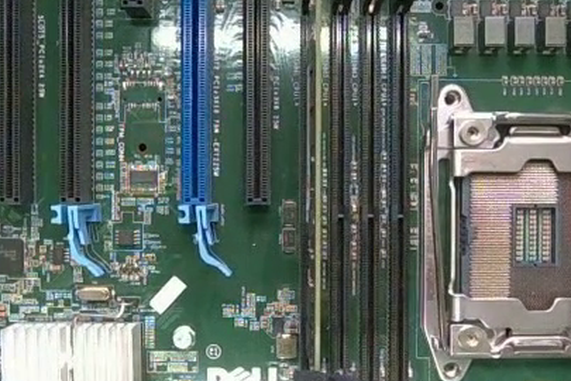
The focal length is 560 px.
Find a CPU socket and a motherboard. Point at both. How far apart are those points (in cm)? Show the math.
CPU socket: pixel (530, 195), depth ≈ 18.9 cm
Motherboard: pixel (312, 117), depth ≈ 18.8 cm
Offset across the image ≈ 7.9 cm
Depth offset = 18.9 - 18.8 = 0.1 cm
Distance = √(offset across the image² + depth offset²) = √(7.9² + 0.1²) = 7.9 cm
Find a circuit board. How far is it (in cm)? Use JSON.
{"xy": [227, 340], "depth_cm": 19.0}
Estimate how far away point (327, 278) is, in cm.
18.8
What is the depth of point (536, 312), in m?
0.19
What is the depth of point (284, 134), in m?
0.19
